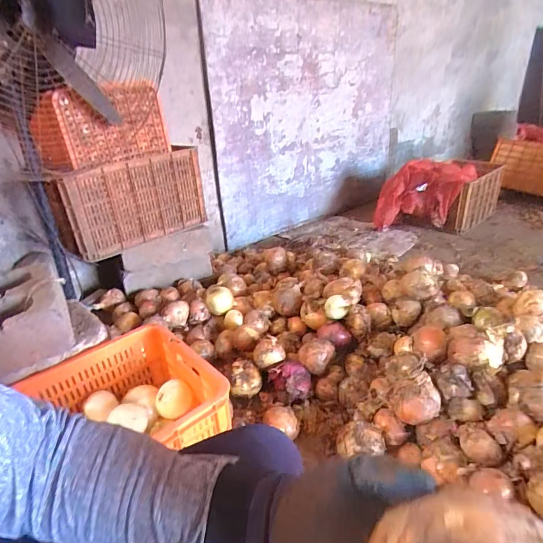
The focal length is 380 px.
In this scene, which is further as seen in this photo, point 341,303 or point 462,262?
point 462,262

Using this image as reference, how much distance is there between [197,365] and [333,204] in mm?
1701

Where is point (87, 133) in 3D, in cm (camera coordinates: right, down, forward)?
(-56.2, -42.3, 115.2)

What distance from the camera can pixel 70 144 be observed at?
44.77 inches

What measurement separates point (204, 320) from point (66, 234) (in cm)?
57.8

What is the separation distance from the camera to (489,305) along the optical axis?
1177 mm

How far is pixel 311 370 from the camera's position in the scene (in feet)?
3.66

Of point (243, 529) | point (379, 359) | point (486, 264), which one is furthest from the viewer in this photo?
point (486, 264)

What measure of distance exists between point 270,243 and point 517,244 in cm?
125.7

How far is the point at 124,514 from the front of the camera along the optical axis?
30.5 cm

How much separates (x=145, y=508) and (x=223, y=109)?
1632 millimetres

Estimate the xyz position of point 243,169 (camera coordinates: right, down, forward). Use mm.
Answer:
(-150, -536, 1980)

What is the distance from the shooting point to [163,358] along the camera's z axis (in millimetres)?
1029

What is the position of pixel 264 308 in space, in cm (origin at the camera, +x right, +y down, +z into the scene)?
(-2.5, 13.5, 138.1)

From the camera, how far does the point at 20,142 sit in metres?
1.04

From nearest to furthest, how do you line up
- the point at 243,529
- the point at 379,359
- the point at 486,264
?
the point at 243,529 < the point at 379,359 < the point at 486,264

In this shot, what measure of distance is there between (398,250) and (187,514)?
1.90 m

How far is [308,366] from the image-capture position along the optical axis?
1.12 m

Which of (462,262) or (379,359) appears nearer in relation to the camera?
(379,359)

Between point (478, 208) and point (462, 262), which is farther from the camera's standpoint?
point (478, 208)

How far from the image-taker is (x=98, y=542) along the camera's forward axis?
0.31m

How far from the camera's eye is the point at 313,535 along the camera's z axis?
10.43 inches

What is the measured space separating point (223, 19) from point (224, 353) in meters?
1.40
